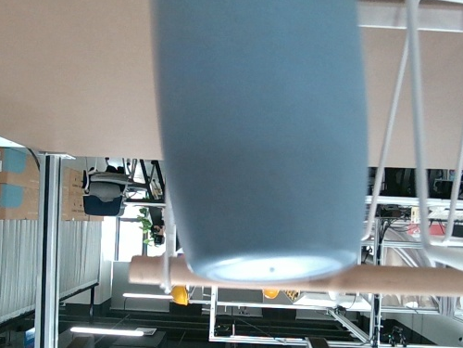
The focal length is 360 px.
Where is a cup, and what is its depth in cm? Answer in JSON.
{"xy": [258, 136], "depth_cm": 8.4}
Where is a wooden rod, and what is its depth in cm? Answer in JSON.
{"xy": [424, 277], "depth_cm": 16.4}
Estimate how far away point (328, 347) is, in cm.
13.9
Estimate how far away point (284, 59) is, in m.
0.082
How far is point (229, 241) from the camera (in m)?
0.090
